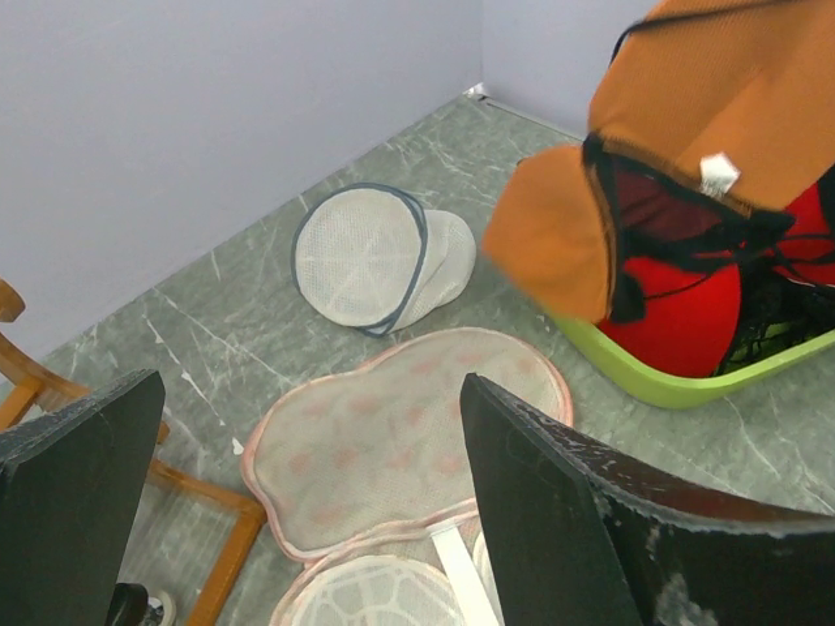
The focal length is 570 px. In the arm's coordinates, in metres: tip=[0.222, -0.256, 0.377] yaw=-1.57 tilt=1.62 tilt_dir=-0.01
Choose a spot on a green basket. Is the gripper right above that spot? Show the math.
Green basket: at (671, 391)
Spot straight below the gripper: below the picture
Gap right in the picture ≈ 0.223 m
Gap up in the picture ≈ 0.170 m
Picture right, in the arm's axes = (cos(yaw), sin(yaw)) = (cos(-1.57), sin(-1.57)) = (0.001, -1.000)
Picture up, in the arm's axes = (-sin(yaw), cos(yaw)) = (1.000, 0.001)
Move = gap right × picture right + gap up × picture up = 0.223 × (0.001, -1.000) + 0.170 × (1.000, 0.001) = (0.170, -0.223) m
Goal = tip + move = (0.222, -0.256) + (0.170, -0.223) = (0.392, -0.479) m
Length of the move = √(0.170² + (-0.223)²) = 0.280 m
Lined up (within 0.02 m)? 0.280 ≥ 0.02, so no
